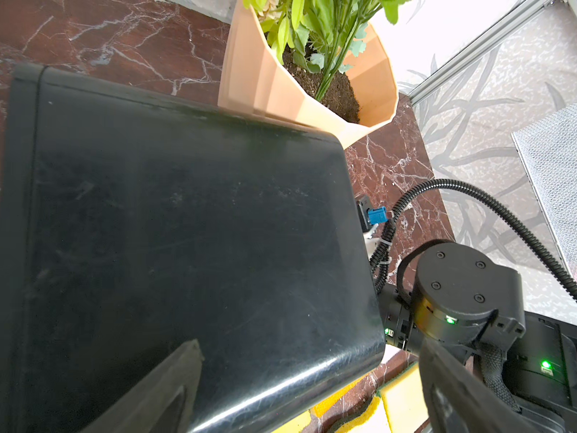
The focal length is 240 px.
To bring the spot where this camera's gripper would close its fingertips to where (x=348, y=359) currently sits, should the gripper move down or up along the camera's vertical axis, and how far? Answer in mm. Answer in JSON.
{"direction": "down", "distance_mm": 35}

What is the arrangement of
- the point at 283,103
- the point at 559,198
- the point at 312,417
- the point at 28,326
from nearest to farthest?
the point at 28,326, the point at 283,103, the point at 312,417, the point at 559,198

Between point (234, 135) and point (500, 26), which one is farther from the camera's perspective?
point (500, 26)

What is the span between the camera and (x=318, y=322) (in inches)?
5.78

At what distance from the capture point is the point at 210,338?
11.6 centimetres

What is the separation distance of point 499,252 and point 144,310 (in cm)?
81.3

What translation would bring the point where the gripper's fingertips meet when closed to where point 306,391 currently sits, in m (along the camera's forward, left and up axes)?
(0.041, -0.002, -0.042)

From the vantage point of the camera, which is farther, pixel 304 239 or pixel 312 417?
pixel 312 417

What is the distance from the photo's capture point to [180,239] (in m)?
0.121

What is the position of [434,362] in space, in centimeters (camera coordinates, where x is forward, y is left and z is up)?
(7.9, -5.0, -4.7)

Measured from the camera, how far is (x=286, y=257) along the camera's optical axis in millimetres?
148

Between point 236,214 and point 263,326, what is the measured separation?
5.8cm

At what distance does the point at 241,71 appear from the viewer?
235 millimetres

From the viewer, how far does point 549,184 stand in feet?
1.693

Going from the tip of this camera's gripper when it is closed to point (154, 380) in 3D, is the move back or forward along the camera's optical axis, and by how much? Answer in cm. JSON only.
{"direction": "back", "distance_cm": 1.8}

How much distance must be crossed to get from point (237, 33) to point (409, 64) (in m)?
0.632

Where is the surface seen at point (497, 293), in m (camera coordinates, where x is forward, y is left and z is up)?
(0.157, -0.146, -0.050)

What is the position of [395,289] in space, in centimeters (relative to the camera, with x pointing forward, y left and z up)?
(24.9, -11.4, -7.3)

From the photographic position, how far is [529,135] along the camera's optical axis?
46.7cm

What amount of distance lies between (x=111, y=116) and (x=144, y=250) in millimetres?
62

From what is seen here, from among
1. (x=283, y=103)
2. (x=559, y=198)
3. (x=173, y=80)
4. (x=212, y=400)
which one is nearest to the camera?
(x=212, y=400)

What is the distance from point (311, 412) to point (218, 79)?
1.530 feet

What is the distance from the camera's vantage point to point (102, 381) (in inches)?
3.75

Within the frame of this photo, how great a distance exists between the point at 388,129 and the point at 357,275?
1.784 ft

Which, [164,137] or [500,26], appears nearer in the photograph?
[164,137]

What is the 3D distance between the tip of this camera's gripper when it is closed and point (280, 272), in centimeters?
5.3

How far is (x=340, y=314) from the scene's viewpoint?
157 millimetres
